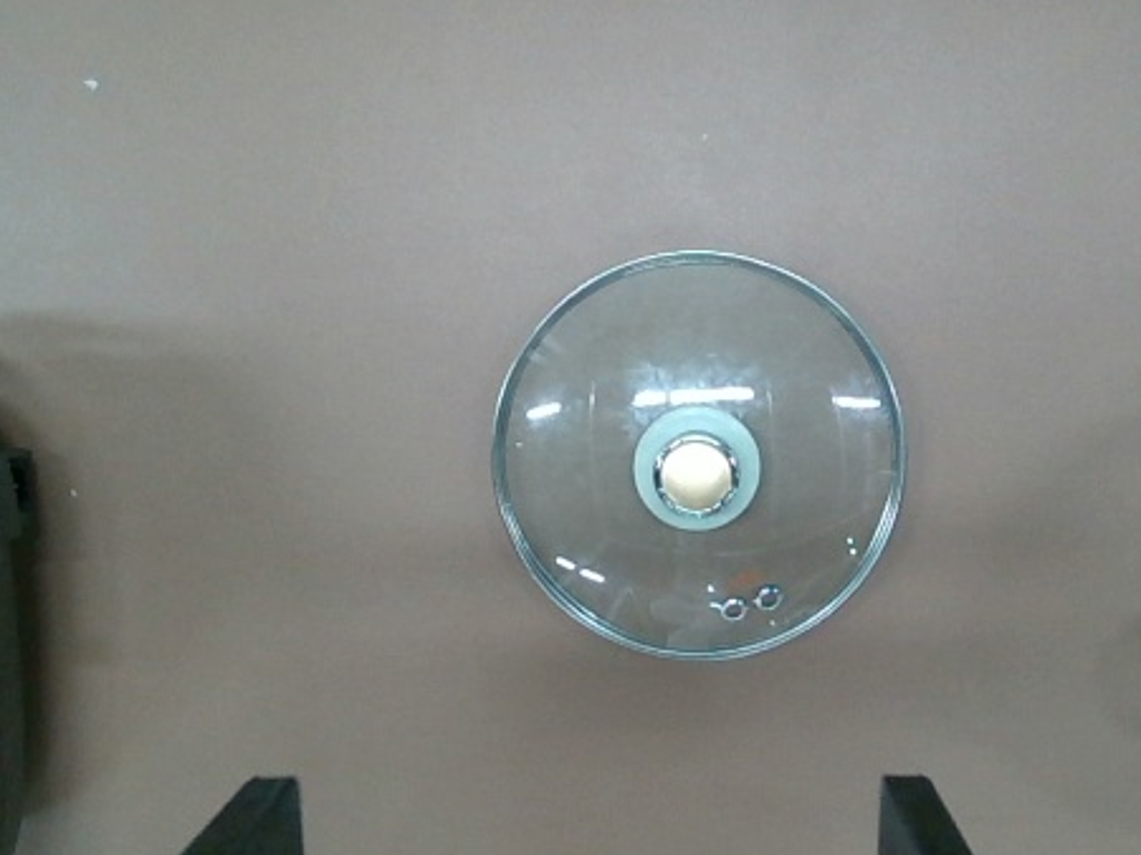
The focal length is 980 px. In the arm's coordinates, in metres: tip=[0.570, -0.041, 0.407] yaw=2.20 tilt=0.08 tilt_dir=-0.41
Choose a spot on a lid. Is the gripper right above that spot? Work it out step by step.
Lid: pixel (702, 449)
Spot straight below the gripper: (682, 457)
Offset right in the image ≈ 0.010 m
Offset up in the image ≈ 0.004 m
Image right, in the arm's axes = (cos(yaw), sin(yaw)) = (cos(2.20), sin(2.20)) = (-0.589, 0.808)
Image up, in the arm's axes = (-sin(yaw), cos(yaw)) = (-0.808, -0.589)
Move = offset right * image right + offset up * image up = 0.010 * (-0.589, 0.808) + 0.004 * (-0.808, -0.589) = (-0.009, 0.006) m
Target = tip + move = (0.570, -0.041) + (-0.009, 0.006) = (0.561, -0.035) m
Length of the move = sqrt((-0.009)^2 + 0.006^2) = 0.011 m
Lined up (within 0.02 m)? 0.011 < 0.02, so yes
